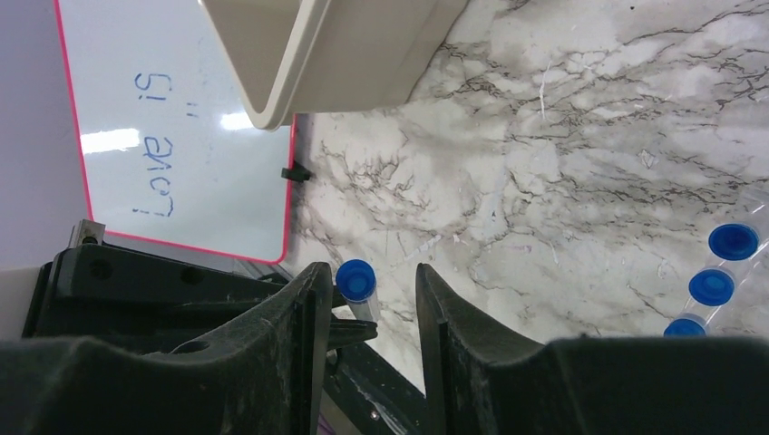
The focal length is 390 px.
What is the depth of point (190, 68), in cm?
48.0
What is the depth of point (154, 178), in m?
0.544
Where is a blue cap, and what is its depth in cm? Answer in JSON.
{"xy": [356, 280], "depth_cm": 13.1}
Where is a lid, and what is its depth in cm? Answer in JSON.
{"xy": [711, 285], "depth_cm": 14.5}
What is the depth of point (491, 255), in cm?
32.3
